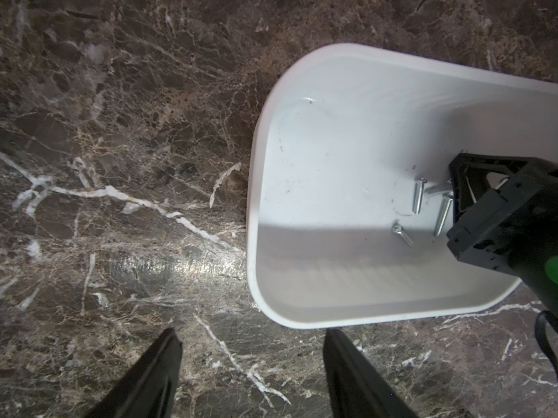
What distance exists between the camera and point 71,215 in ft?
0.50

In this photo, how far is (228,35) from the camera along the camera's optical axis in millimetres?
155

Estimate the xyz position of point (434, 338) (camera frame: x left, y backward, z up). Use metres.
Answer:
(-0.191, -0.315, -0.151)

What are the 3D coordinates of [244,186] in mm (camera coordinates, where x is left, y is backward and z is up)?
(28, -187, 17)

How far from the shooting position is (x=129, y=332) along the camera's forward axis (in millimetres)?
190

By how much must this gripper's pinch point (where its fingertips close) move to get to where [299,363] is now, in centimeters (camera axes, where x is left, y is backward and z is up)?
(-3.2, -16.4, -10.6)

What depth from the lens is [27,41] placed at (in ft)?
0.40

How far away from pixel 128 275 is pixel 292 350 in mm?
178

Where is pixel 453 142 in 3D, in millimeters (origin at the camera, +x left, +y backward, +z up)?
(-157, -234, 56)

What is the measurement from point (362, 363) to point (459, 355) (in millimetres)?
366

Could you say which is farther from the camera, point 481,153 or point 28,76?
point 481,153

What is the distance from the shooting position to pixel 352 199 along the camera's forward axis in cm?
21.8

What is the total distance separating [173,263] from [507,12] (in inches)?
13.29

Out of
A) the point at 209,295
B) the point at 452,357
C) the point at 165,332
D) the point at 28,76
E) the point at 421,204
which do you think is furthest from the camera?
the point at 452,357

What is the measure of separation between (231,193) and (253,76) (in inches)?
3.20

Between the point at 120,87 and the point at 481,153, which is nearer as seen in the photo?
the point at 120,87

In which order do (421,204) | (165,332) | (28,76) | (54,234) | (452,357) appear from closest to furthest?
(165,332), (28,76), (54,234), (421,204), (452,357)

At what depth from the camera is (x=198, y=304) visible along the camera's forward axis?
0.20 m

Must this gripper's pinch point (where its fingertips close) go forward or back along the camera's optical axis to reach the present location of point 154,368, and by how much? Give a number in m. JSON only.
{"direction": "back", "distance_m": 0.026}

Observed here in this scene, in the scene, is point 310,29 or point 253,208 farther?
point 310,29

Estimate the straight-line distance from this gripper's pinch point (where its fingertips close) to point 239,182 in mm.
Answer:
116

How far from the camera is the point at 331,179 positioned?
0.21 m

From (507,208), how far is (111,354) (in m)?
0.31

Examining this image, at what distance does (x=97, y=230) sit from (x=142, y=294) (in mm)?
61

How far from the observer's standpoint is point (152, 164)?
0.526ft

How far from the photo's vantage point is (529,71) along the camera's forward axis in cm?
24.0

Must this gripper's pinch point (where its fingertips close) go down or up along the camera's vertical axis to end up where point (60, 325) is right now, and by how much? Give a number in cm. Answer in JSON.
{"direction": "down", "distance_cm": 3.8}
